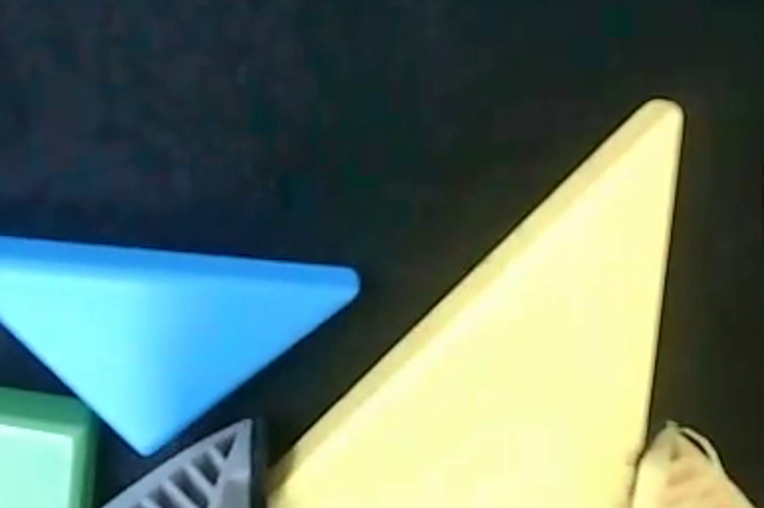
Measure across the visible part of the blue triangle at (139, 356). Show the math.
True size ≈ 2.3 cm
Edge pixels: (131, 446), (149, 250)
Size in the image = √((149 − 131)² + (446 − 250)²) = 197 px
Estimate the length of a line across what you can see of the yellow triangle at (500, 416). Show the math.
True size ≈ 3.5 cm
Edge pixels: (347, 396), (644, 435)
Size in the image = √((644 − 347)² + (435 − 396)²) = 300 px
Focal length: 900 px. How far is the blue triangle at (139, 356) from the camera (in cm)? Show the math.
Depth = focal length × true size ÷ size in the image = 900 × 2.3 ÷ 197 = 10.5 cm
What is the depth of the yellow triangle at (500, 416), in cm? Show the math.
Depth = focal length × true size ÷ size in the image = 900 × 3.5 ÷ 300 = 10.5 cm
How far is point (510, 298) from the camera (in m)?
0.100
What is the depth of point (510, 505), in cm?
11.0
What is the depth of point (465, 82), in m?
0.096
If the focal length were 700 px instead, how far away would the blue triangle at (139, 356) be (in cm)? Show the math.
Depth = focal length × true size ÷ size in the image = 700 × 2.3 ÷ 197 = 8.2 cm
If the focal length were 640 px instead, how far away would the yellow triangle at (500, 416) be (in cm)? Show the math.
Depth = focal length × true size ÷ size in the image = 640 × 3.5 ÷ 300 = 7.5 cm
